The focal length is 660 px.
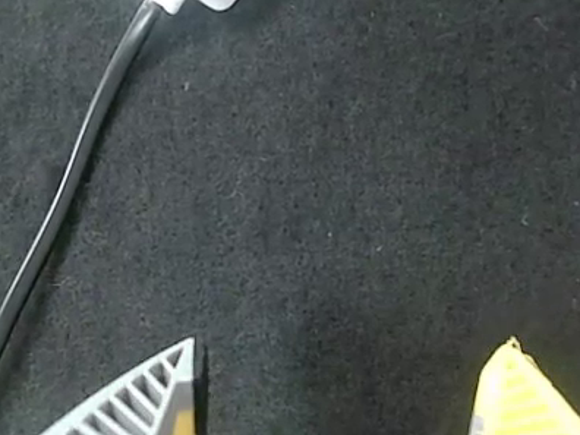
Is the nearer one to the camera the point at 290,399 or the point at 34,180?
the point at 290,399

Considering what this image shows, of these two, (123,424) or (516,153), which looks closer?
(123,424)

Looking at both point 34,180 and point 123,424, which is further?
point 34,180

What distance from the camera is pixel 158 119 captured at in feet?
0.579

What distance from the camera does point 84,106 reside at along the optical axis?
0.601 feet

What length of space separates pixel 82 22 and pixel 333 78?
0.251 feet

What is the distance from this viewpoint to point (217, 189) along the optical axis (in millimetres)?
167

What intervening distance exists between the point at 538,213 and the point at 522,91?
0.028 meters

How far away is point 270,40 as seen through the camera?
17.5cm

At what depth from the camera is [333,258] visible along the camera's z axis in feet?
0.513

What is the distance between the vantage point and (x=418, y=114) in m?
0.161

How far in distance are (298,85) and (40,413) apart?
0.106 meters

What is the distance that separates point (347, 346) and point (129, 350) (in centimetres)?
5.4

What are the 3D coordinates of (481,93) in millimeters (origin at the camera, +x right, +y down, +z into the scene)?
(43, -28, 159)

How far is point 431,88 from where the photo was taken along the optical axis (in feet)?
0.531

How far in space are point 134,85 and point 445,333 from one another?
10.3 cm

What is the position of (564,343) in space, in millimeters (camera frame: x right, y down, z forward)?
(56, 26, 141)

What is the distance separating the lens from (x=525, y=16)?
16.1cm

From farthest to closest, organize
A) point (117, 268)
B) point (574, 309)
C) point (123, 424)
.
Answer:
point (117, 268), point (574, 309), point (123, 424)

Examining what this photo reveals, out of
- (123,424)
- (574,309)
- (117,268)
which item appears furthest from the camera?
(117,268)

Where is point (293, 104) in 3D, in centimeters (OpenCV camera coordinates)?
(0.1, -2.8, 16.9)

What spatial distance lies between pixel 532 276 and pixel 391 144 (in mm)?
43

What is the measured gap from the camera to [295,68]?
17.1 cm
